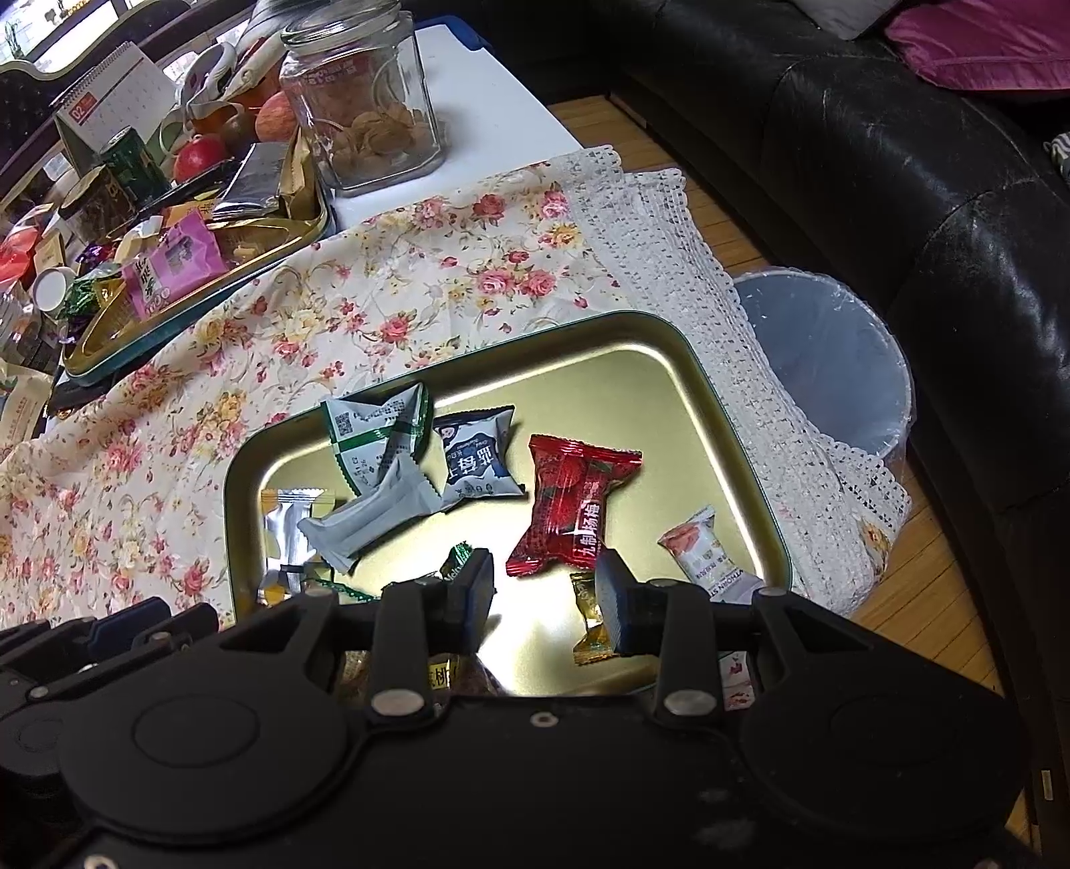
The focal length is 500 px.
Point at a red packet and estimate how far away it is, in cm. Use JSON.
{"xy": [576, 509], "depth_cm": 24.9}
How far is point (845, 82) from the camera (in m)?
0.39
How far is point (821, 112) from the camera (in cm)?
41.2
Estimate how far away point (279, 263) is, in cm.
34.2
